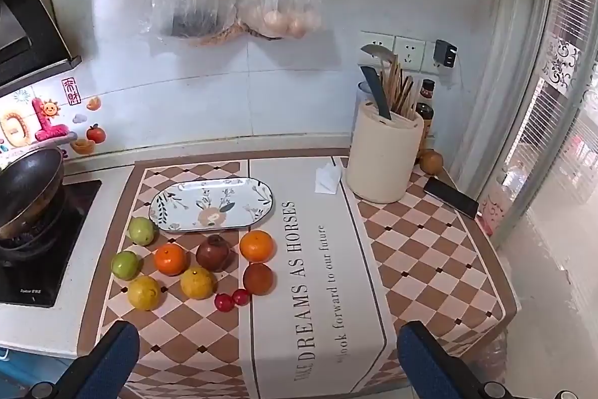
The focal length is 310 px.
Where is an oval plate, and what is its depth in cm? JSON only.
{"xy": [215, 204], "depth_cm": 70.9}
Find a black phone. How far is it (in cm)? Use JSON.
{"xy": [464, 204], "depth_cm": 69.7}
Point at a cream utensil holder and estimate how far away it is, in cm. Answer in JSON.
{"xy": [383, 145], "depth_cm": 60.1}
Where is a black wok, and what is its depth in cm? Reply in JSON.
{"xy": [17, 197], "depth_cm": 66.2}
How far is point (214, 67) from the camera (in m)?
0.67
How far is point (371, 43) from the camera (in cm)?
62.7
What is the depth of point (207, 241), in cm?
56.9
